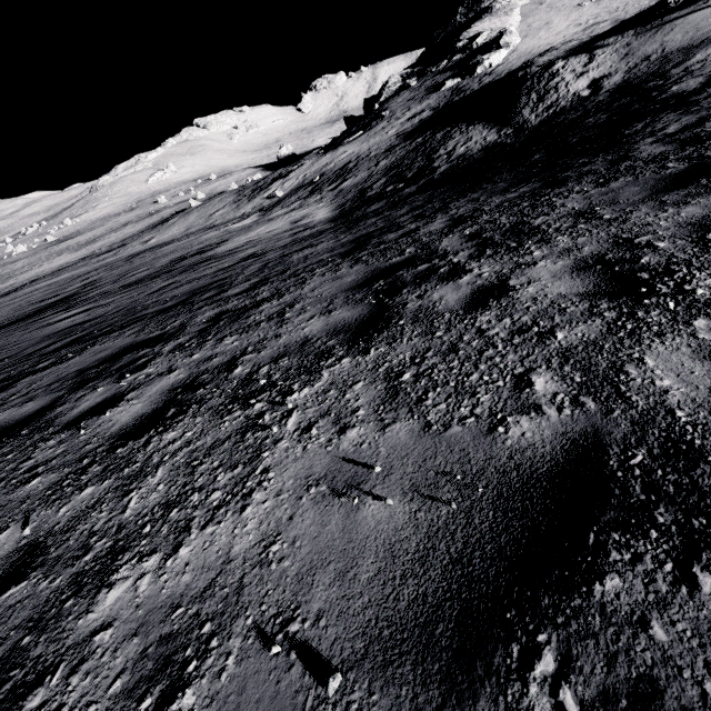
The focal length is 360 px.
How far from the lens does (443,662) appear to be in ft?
3.66

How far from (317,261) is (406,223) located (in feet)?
7.98

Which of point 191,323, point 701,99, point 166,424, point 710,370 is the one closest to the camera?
point 710,370

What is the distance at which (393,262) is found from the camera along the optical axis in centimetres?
538

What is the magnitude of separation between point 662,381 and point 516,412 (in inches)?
28.9

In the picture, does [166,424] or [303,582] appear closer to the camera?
[303,582]

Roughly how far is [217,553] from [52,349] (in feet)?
26.0

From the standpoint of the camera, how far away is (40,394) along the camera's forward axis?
4746 millimetres

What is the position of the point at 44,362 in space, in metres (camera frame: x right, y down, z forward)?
(-5.56, 0.13, 6.37)

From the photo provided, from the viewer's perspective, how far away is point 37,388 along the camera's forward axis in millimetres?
5070

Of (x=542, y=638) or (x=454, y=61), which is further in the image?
(x=454, y=61)

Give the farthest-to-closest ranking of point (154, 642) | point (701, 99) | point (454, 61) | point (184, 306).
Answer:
point (454, 61) > point (701, 99) > point (184, 306) > point (154, 642)

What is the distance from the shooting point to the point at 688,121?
7.58m

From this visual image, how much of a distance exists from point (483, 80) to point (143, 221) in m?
53.7

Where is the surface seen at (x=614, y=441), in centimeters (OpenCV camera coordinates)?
(118, 39, 161)

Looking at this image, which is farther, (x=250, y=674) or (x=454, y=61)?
(x=454, y=61)

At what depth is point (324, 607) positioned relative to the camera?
53.7 inches

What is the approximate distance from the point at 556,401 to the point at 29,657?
2.74 m

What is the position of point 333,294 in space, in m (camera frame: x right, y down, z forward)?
(-0.30, -0.83, 4.86)

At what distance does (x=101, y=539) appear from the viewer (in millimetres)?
2029

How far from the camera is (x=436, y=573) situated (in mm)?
1351

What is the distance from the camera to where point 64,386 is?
4.77 m

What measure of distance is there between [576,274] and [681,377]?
164 centimetres
